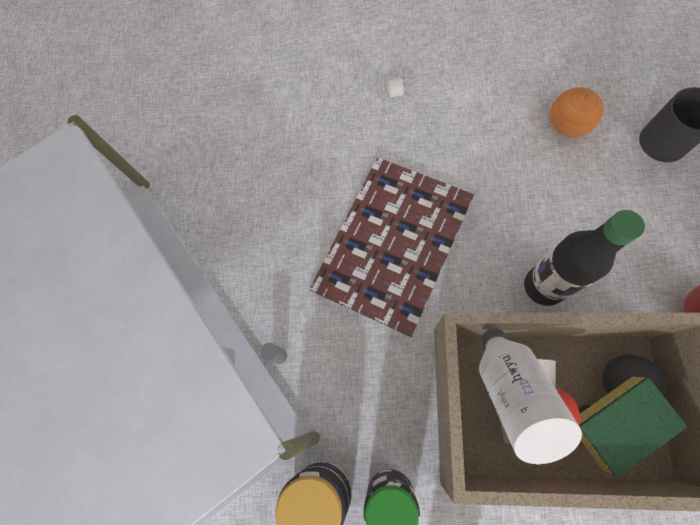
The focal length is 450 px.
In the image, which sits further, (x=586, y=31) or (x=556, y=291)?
(x=586, y=31)

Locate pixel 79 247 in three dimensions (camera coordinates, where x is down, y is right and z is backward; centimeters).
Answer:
(-1.8, -31.3, -52.2)

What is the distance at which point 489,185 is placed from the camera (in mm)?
700

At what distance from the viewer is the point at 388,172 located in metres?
0.709

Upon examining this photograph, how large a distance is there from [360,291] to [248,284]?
171mm

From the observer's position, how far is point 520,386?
432 millimetres

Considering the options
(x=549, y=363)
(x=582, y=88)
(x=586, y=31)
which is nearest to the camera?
(x=549, y=363)

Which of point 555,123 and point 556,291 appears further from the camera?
point 555,123

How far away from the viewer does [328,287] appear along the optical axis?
25.98 inches

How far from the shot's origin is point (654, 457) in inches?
22.39

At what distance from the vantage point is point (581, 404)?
0.593 m

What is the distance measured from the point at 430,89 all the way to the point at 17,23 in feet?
2.648

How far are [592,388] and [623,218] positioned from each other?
0.907 feet

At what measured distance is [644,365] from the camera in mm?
545

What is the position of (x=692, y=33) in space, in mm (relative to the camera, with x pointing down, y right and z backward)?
(-383, 573, -755)

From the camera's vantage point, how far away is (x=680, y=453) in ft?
1.801

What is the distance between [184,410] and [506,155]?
0.583 meters
